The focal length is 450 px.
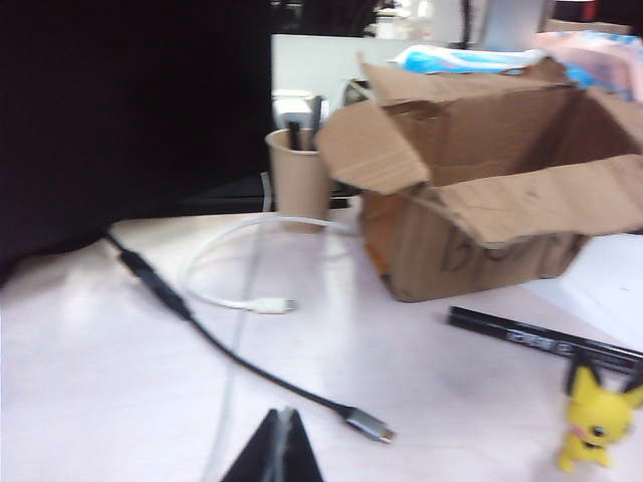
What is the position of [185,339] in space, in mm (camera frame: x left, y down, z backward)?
(105, 71, -332)

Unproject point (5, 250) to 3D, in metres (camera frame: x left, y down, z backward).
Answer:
(0.229, 0.006, -0.323)

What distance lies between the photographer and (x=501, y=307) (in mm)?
390

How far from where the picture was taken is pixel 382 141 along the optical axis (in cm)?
32.0

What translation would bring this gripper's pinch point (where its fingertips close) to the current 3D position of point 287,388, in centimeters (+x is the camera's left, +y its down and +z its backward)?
(1.8, 5.7, -20.2)

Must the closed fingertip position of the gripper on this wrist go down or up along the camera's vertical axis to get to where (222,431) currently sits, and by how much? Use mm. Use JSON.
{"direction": "down", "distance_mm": 73}

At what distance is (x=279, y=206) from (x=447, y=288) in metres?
0.194

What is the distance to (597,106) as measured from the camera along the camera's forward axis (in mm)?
391

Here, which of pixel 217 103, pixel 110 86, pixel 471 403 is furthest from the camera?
pixel 217 103

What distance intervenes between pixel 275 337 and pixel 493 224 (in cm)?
17.5

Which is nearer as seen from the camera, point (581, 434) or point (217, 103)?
point (581, 434)

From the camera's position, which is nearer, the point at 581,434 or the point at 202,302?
the point at 581,434

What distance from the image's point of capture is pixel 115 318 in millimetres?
347

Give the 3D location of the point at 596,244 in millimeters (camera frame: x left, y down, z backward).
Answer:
(-289, 3, -498)

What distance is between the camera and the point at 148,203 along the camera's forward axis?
39.4cm

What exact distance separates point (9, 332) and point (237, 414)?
7.26 inches

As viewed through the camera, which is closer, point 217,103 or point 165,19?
point 165,19

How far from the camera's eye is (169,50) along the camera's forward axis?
13.62 inches

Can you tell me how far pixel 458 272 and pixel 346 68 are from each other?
1.262ft

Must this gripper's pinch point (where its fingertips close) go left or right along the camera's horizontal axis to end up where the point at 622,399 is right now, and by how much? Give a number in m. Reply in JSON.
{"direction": "right", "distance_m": 0.166}

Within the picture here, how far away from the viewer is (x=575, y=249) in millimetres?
407

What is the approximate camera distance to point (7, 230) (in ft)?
1.042

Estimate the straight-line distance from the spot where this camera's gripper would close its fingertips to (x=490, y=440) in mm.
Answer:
223

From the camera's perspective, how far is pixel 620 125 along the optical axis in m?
0.368

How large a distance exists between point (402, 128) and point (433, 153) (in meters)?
0.044

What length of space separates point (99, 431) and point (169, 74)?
0.837ft

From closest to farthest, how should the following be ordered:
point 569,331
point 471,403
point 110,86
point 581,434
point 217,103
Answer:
point 581,434
point 471,403
point 110,86
point 569,331
point 217,103
